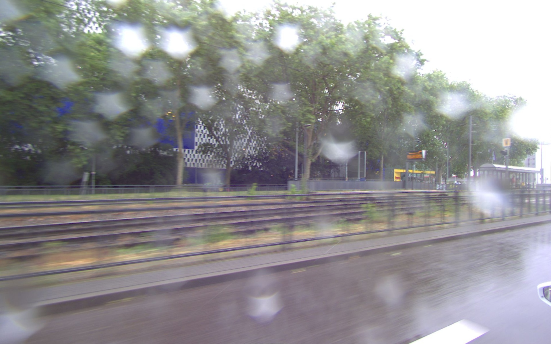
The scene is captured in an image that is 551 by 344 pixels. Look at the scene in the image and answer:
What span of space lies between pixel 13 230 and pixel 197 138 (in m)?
46.8

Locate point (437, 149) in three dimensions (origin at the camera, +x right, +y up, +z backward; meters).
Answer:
(28.38, 4.20, -50.20)

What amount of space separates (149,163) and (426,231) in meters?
31.5

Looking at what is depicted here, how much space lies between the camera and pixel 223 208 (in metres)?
13.7

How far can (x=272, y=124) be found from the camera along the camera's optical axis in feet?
91.3

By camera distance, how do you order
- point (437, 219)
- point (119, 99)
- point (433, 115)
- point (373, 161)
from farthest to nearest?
point (373, 161) > point (433, 115) > point (119, 99) > point (437, 219)

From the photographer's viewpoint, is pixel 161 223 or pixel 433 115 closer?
pixel 161 223

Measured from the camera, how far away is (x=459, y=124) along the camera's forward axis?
5073 centimetres

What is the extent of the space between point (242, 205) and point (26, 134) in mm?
27723

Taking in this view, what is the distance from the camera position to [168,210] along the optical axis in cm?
1246

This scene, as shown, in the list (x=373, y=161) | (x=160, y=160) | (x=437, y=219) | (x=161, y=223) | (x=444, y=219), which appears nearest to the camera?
(x=444, y=219)

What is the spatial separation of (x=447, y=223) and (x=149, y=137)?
38.8 m

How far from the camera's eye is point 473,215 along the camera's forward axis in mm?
8721

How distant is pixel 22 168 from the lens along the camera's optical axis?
2792 centimetres

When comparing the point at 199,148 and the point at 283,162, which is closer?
the point at 199,148

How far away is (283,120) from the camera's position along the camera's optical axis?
1027 inches

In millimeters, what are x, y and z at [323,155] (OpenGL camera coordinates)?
(8718, 3416, -53512)

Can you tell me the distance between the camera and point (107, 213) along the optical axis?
37.3ft

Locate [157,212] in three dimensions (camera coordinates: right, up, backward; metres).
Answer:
(-5.14, -1.59, -12.08)

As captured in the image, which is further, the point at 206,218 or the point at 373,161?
the point at 373,161

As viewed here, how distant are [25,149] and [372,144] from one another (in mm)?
44534

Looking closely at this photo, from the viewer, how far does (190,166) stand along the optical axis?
172ft

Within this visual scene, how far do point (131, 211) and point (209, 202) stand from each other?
3470 millimetres
